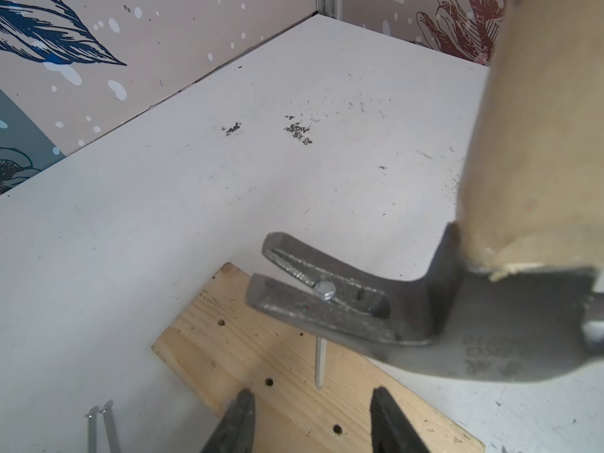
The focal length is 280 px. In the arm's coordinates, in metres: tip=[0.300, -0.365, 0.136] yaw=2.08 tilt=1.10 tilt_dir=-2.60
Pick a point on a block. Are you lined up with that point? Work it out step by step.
Block: at (303, 437)
Going straight down, the gripper lands at: (320, 423)
Error right in the image ≈ -0.009 m
Error up in the image ≈ -0.006 m
Image right, in the arm's axes = (cos(yaw), sin(yaw)) = (cos(2.08), sin(2.08)) = (-0.487, 0.873)
Image up, in the arm's axes = (-sin(yaw), cos(yaw)) = (-0.873, -0.487)
Move = error right × image right + error up × image up = -0.009 × (-0.487, 0.873) + (-0.006) × (-0.873, -0.487) = (0.010, -0.005) m
New position = tip + move = (0.300, -0.365) + (0.010, -0.005) = (0.310, -0.370) m
Length of the move = √(0.010² + (-0.005)²) = 0.011 m
Lined up (within 0.02 m)? 0.011 < 0.02, so yes
